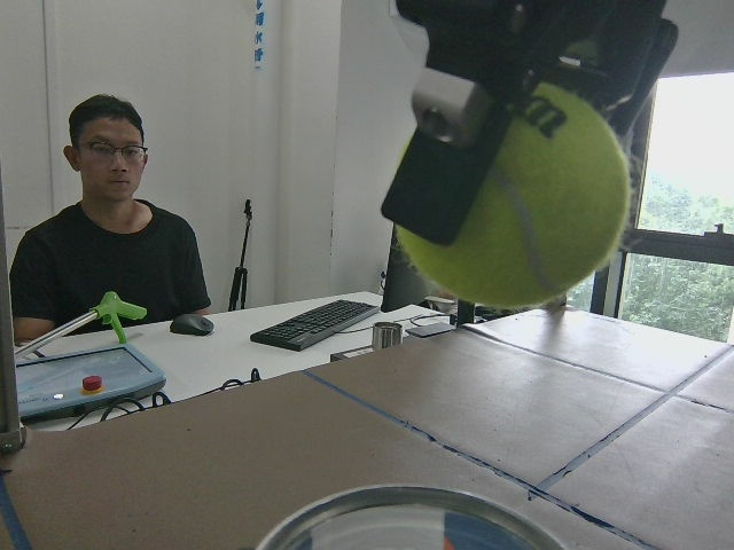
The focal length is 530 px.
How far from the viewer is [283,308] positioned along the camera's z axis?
5.037ft

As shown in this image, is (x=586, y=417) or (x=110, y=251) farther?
(x=110, y=251)

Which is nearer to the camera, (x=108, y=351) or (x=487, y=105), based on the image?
(x=487, y=105)

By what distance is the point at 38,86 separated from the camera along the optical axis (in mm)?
1935

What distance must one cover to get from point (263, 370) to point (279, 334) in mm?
198

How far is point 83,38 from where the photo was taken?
199.9cm

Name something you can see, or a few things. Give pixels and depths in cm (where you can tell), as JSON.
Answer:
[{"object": "operator", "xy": [114, 229], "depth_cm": 133.1}, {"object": "ball", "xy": [516, 207]}]

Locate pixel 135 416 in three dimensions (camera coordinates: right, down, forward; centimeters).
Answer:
(-27.8, 16.7, 64.1)

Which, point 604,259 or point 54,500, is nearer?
point 604,259

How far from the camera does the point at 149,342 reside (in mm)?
1181

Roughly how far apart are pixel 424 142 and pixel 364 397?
55.2 cm

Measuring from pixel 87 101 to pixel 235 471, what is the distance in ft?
3.567

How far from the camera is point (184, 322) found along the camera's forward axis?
126.0 cm

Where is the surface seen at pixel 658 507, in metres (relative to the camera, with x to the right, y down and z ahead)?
(0.282, 0.222, 0.514)

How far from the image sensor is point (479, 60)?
21.3 cm

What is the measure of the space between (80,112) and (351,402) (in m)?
1.009

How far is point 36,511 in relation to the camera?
45.7cm

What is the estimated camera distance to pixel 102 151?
1.255 m
